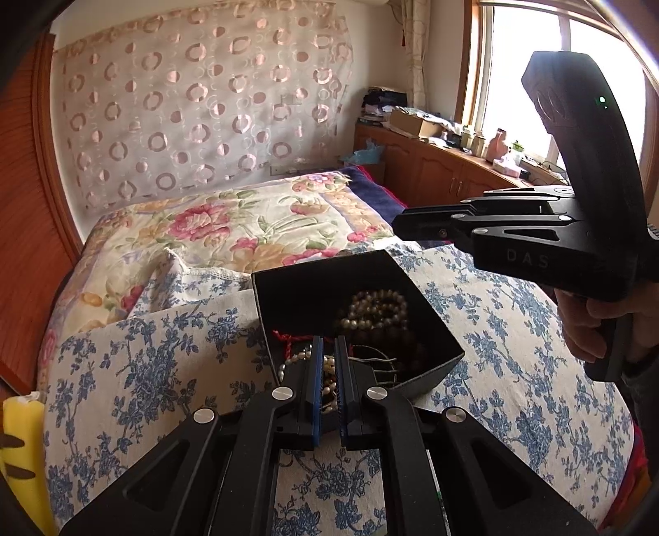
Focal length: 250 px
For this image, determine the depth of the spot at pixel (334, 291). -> 0.238 metres
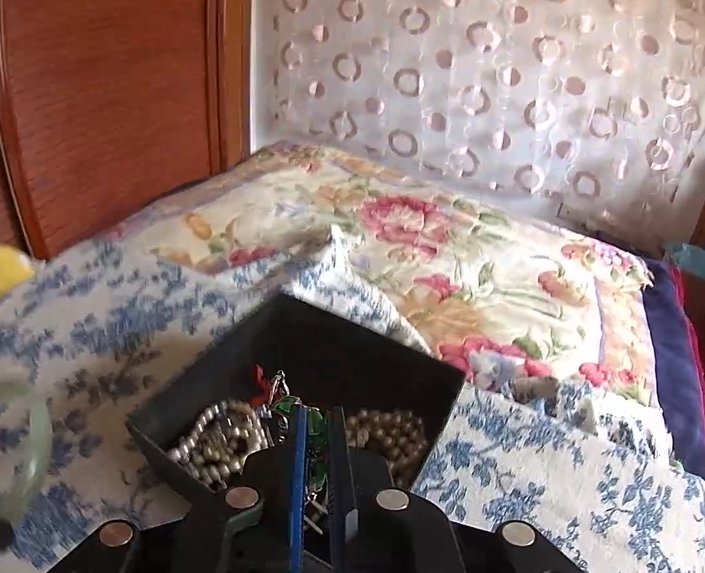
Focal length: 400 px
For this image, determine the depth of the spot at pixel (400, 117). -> 1.908 metres
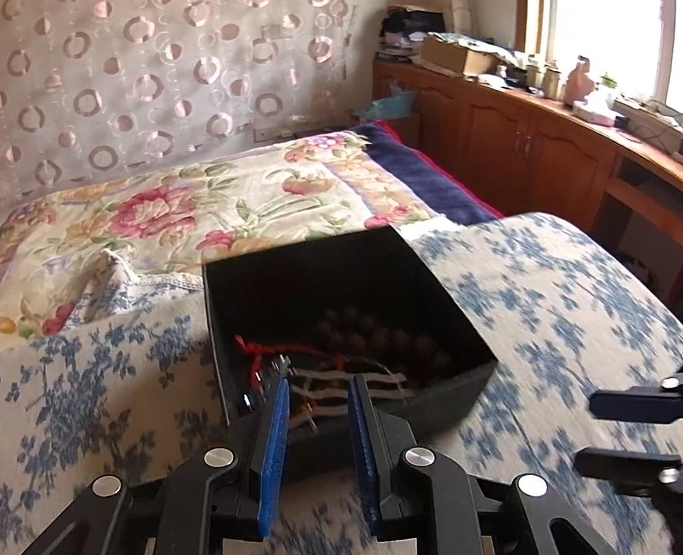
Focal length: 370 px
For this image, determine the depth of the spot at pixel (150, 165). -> 1.751 metres
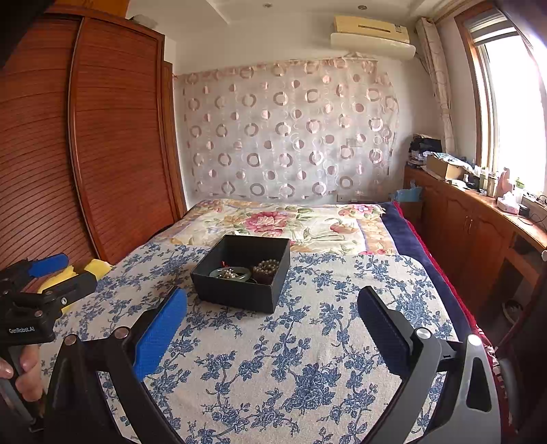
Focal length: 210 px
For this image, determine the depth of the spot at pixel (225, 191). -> 2.312 metres
